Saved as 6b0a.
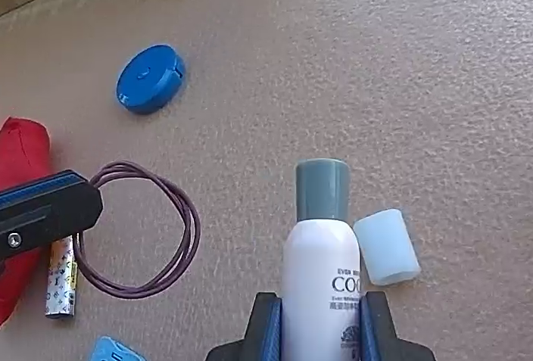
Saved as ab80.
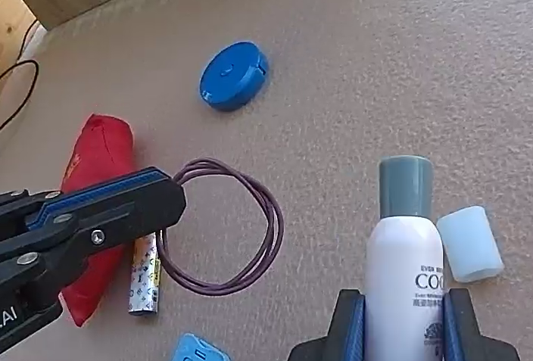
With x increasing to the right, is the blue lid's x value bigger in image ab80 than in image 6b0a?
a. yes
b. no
a.
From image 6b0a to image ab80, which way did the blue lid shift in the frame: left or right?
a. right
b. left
a.
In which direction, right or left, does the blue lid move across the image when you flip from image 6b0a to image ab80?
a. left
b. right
b.
